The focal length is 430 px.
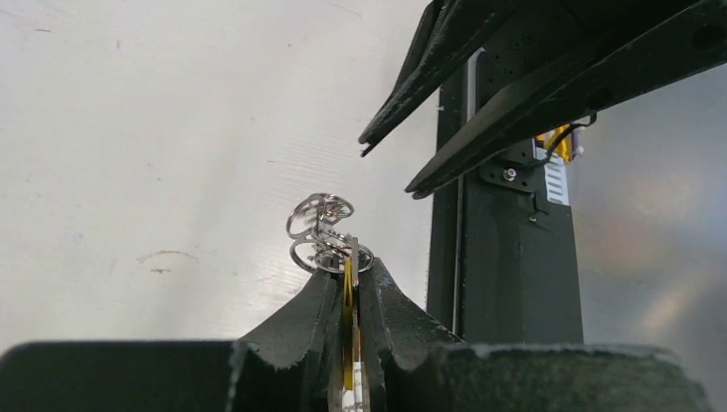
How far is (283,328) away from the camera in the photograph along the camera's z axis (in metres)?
0.084

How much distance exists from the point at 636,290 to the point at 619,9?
403mm

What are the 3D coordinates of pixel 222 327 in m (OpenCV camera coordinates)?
(-0.113, 0.097, 0.341)

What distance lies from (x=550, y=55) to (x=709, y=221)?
1.658 ft

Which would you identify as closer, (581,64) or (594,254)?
(581,64)

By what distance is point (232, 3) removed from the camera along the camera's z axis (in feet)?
1.619

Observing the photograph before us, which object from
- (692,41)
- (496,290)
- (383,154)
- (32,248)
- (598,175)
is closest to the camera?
(692,41)

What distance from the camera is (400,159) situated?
45.8 cm

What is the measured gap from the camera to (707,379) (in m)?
0.436

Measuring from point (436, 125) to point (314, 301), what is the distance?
0.417 m

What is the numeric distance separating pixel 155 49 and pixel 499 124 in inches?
15.68

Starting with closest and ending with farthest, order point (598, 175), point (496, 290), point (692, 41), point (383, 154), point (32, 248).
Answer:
point (692, 41) → point (32, 248) → point (496, 290) → point (383, 154) → point (598, 175)

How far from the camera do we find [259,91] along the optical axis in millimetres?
450

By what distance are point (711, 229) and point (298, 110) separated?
20.54 inches

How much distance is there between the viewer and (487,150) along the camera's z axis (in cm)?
18.0

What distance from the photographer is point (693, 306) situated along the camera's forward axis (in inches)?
18.61

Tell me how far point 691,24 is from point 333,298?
13.7 cm

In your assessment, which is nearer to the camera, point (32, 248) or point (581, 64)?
point (581, 64)

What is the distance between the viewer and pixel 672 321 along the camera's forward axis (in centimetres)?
45.6

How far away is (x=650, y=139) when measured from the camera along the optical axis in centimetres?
57.6

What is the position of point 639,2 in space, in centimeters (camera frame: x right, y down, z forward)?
(9.3, -6.9, 14.6)

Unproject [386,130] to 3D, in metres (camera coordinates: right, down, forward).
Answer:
(0.010, -0.032, 0.185)

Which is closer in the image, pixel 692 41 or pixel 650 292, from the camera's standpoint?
pixel 692 41
